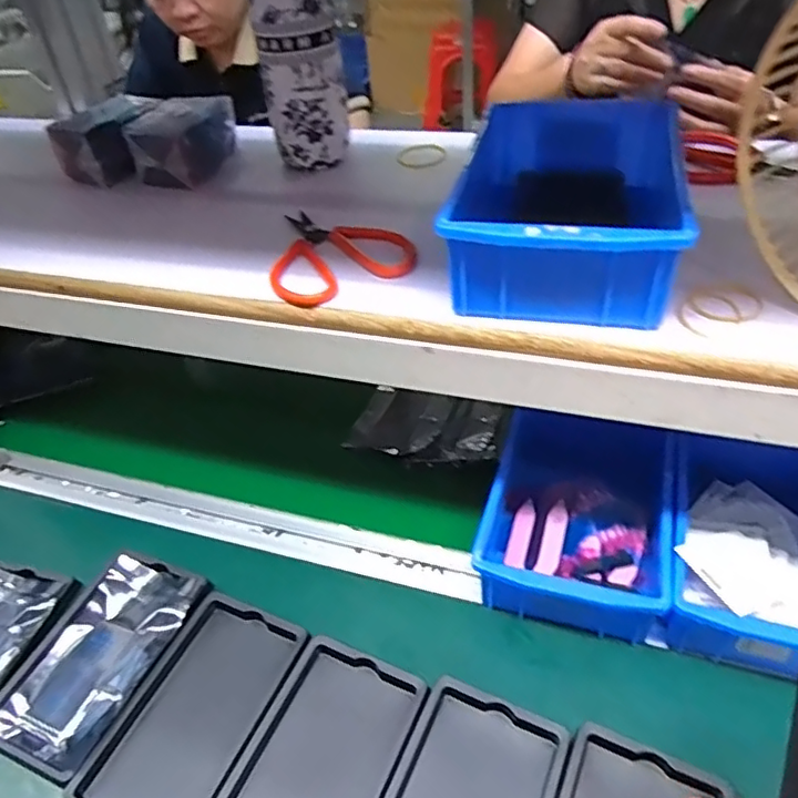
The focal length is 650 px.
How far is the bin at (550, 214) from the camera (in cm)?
42.2
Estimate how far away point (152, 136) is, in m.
0.565
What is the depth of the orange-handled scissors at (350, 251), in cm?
45.9
